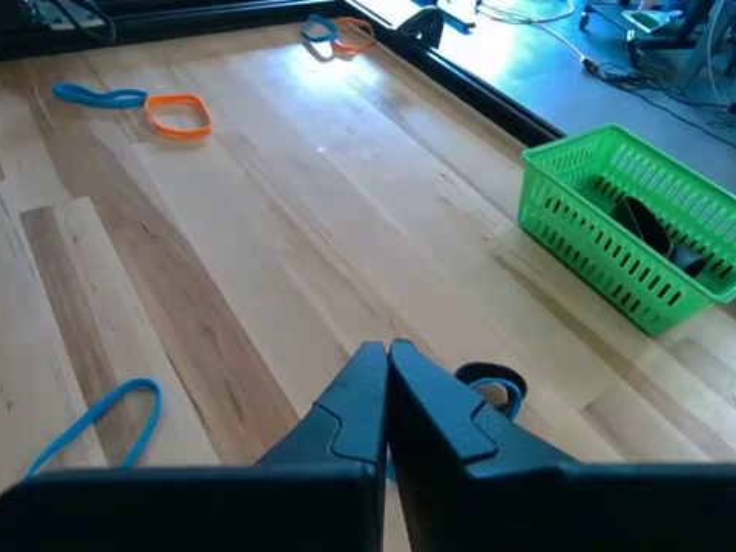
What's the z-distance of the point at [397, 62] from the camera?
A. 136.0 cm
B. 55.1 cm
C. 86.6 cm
B.
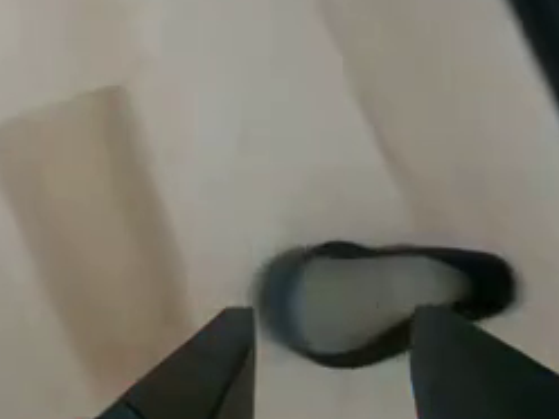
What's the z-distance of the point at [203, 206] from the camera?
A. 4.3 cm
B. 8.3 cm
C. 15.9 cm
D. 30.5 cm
C.
